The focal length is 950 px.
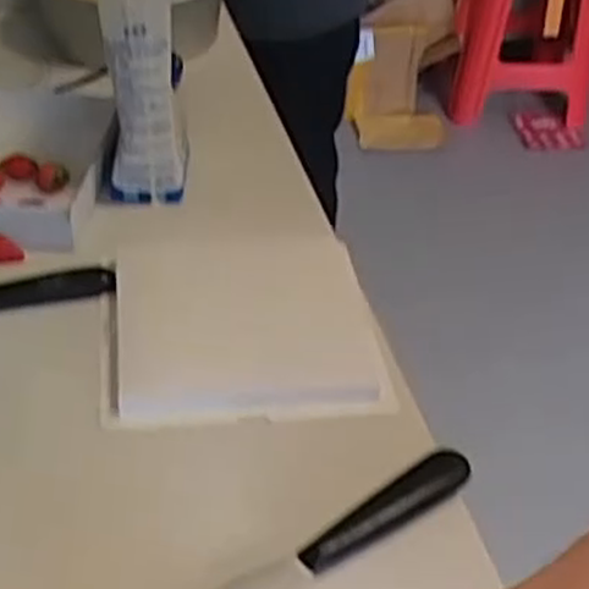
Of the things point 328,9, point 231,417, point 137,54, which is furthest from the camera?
point 328,9

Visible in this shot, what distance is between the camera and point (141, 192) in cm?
78.9

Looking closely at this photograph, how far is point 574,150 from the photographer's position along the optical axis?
8.949 ft

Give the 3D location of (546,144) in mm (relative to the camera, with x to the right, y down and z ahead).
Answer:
(715, -424, 2796)

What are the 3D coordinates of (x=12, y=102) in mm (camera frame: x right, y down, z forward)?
(-263, -179, 871)

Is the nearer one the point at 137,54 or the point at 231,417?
the point at 231,417

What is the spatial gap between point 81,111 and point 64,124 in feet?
0.064

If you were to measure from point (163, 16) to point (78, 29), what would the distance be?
0.286 m

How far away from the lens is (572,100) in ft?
9.221

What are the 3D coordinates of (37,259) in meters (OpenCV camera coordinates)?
(-0.203, -0.027, 0.733)

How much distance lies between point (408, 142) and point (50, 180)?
195.4 centimetres

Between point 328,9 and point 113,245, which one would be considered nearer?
point 113,245

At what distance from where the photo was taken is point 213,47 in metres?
1.060

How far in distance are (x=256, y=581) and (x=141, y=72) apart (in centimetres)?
40.3

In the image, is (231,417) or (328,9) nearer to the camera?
(231,417)

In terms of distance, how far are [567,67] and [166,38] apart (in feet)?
7.399

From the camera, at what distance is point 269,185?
45.86 inches

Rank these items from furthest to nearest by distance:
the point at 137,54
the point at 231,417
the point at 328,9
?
1. the point at 328,9
2. the point at 137,54
3. the point at 231,417

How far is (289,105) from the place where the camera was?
146.4 centimetres

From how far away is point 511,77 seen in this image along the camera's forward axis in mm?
2732

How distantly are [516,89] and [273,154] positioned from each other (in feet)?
5.725

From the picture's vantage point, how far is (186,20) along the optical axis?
1006mm

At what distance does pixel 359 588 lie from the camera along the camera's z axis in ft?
1.670
